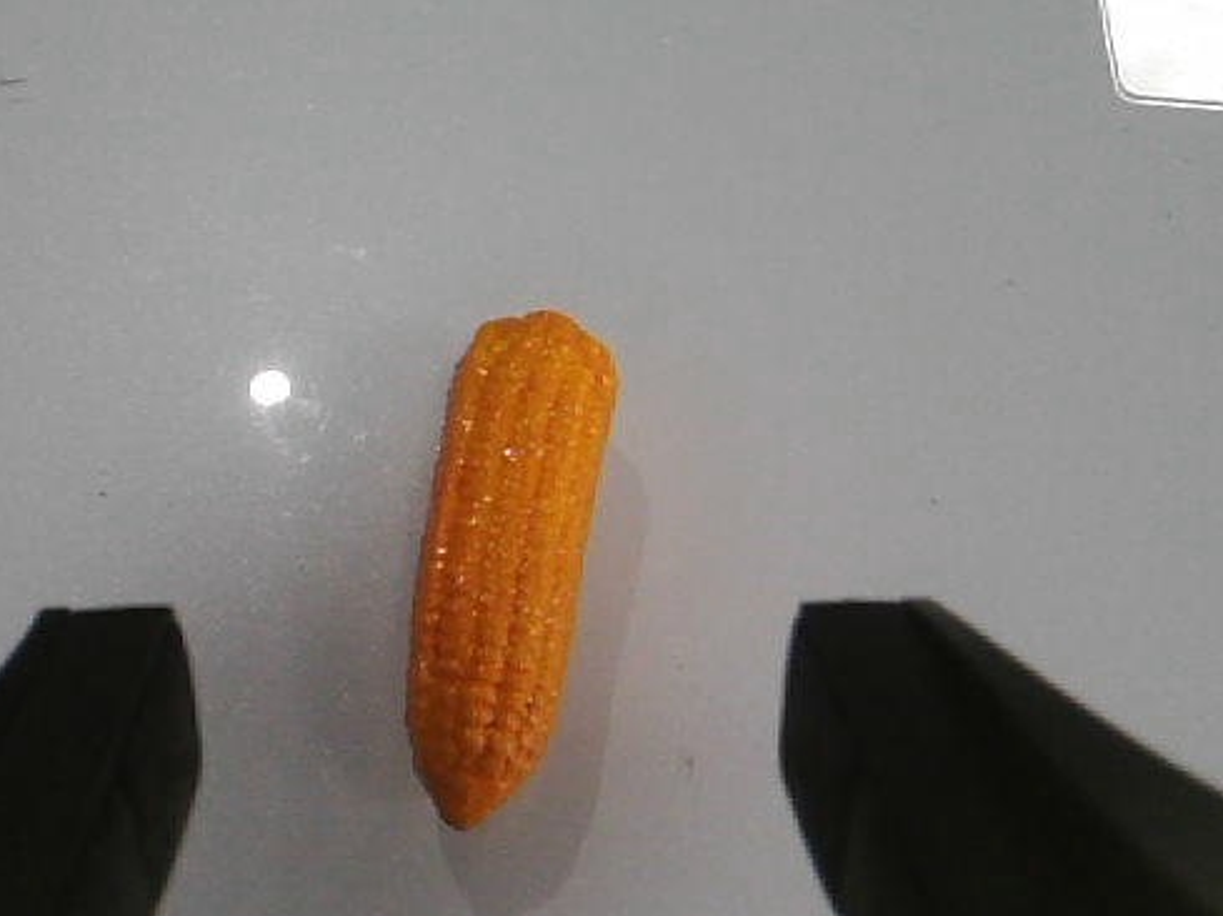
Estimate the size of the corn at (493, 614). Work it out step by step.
True span: about 13.6 cm
Edge pixels: (456, 827), (547, 312)
Apparent span = sqrt((547 - 456)^2 + (827 - 312)^2) = 523 px
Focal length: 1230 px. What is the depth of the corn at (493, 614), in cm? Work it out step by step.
Depth = focal length * true span / apparent span = 1230 * 13.6 / 523 = 32.0 cm
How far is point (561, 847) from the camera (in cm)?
30.8
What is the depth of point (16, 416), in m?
0.376
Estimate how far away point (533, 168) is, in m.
0.424
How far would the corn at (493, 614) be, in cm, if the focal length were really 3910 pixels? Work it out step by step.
Depth = focal length * true span / apparent span = 3910 * 13.6 / 523 = 101.7 cm
